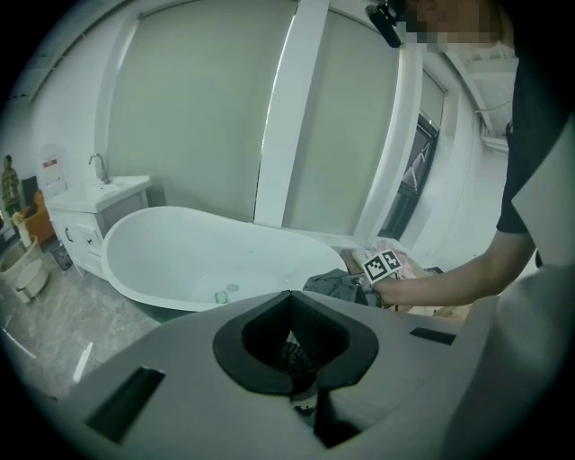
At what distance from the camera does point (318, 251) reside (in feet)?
3.344

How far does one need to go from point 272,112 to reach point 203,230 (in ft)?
2.999

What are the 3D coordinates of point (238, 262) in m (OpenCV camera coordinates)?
(-0.394, 0.298, 1.028)

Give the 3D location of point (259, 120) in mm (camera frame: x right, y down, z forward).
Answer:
(-205, -751, 820)

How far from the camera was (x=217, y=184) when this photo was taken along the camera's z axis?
3.251 ft

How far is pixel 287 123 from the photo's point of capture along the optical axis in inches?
29.20

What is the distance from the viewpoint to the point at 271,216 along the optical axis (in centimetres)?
101.5

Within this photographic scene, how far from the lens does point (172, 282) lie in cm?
69.5

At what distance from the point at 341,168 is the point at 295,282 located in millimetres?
1044

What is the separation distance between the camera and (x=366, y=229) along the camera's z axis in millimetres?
1277

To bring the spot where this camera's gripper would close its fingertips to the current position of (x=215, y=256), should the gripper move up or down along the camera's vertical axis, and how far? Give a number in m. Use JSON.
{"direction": "down", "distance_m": 0.183}

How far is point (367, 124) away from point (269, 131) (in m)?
0.863

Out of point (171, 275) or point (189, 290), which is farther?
point (189, 290)

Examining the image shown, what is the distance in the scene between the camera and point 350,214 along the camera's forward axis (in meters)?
1.314

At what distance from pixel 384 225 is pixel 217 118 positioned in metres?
2.306

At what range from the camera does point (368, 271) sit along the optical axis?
0.332m

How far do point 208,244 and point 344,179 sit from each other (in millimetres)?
1242

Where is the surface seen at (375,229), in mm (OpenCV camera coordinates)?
(852, 40, 1195)

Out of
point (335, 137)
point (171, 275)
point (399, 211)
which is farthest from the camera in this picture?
point (399, 211)

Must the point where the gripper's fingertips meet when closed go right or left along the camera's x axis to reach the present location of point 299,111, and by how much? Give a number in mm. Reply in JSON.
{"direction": "right", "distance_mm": 67}

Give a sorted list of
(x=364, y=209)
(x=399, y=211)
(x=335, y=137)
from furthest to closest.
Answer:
(x=399, y=211)
(x=364, y=209)
(x=335, y=137)

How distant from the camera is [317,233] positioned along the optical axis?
1346mm

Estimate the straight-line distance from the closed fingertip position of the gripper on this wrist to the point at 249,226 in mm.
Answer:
903

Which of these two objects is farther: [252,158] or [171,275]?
[252,158]

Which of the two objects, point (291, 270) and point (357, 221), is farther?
point (357, 221)

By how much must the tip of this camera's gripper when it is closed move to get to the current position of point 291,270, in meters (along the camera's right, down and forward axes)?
(0.023, 0.327, 0.993)

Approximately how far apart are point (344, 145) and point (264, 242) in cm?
102.9
